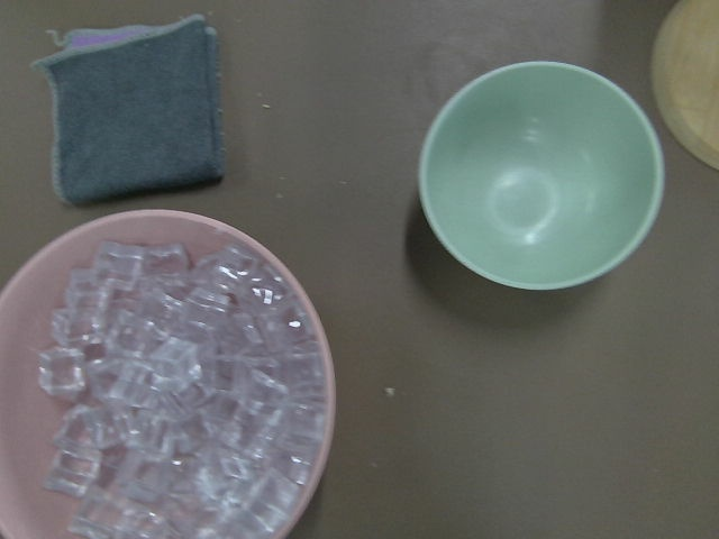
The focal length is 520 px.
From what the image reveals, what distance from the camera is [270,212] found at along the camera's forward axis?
14.48 inches

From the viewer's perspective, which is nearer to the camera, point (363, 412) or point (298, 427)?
point (298, 427)

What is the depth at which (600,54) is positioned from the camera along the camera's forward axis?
356 mm

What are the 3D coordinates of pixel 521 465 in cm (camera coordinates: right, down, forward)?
(10.3, 12.6, 33.2)

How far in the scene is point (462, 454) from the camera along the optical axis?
0.336 meters

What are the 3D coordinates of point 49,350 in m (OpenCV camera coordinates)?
(-0.186, 0.050, 0.311)

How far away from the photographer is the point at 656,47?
35.0 centimetres

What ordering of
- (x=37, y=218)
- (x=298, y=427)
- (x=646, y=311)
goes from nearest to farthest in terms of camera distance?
(x=298, y=427)
(x=646, y=311)
(x=37, y=218)

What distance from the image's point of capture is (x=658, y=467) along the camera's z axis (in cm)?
32.4

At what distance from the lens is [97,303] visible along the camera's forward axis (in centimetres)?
30.7

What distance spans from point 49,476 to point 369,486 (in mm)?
192

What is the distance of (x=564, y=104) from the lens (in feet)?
1.044

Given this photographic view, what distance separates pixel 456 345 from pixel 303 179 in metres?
0.156

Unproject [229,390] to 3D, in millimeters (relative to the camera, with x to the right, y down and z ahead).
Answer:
(-78, 73, 308)

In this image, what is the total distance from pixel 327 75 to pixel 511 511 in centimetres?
32.0

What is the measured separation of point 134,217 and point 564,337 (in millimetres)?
270

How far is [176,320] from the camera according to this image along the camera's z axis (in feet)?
1.032

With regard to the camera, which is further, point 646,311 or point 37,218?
point 37,218

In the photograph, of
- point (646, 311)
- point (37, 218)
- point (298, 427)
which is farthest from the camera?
point (37, 218)

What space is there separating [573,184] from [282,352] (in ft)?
0.706

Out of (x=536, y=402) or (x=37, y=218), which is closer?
(x=536, y=402)

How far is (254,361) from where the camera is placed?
306 mm

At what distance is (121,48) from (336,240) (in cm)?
21.7
